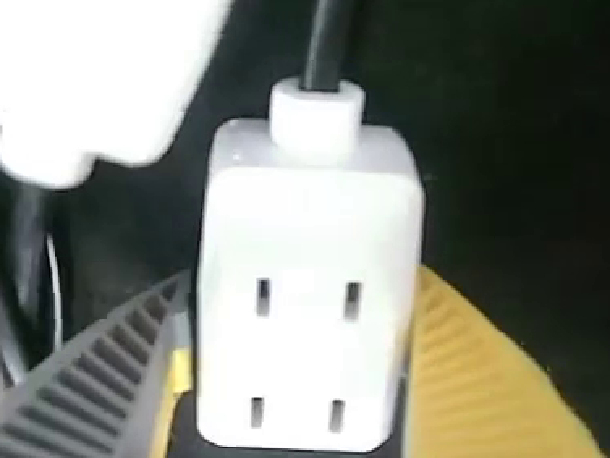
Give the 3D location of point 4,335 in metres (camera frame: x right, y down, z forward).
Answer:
(-0.046, 0.016, 0.111)

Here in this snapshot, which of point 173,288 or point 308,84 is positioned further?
point 173,288

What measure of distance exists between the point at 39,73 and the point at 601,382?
0.372ft

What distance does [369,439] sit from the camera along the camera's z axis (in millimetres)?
112

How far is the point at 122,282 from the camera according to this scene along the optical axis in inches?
4.66

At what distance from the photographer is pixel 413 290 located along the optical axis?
10.3 cm

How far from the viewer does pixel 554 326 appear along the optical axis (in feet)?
0.433

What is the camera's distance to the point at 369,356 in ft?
0.344

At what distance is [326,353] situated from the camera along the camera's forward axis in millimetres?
104

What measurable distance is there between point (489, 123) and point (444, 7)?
19 millimetres

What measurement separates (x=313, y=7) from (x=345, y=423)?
2.35 inches

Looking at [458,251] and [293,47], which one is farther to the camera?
[458,251]

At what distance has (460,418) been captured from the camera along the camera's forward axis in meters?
0.094

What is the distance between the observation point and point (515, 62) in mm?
102

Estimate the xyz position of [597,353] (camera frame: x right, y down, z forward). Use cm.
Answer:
(5.1, 2.2, 13.7)

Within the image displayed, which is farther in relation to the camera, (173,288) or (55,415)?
(173,288)

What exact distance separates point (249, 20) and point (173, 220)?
3.4cm

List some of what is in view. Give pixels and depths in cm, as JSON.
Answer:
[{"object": "small white outlet socket", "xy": [306, 285], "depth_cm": 9.8}]
